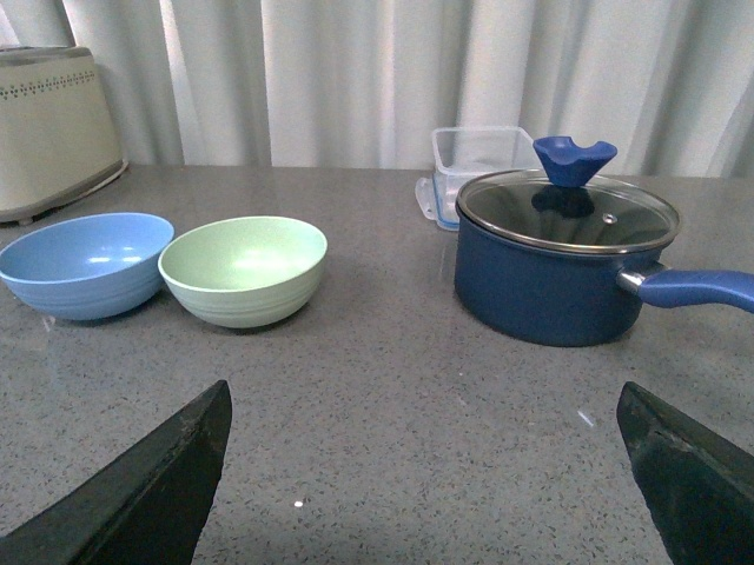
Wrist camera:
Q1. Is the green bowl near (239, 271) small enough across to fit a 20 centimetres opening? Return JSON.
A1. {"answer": true}

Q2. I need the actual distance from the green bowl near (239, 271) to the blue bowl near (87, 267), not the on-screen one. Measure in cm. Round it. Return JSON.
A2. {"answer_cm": 15}

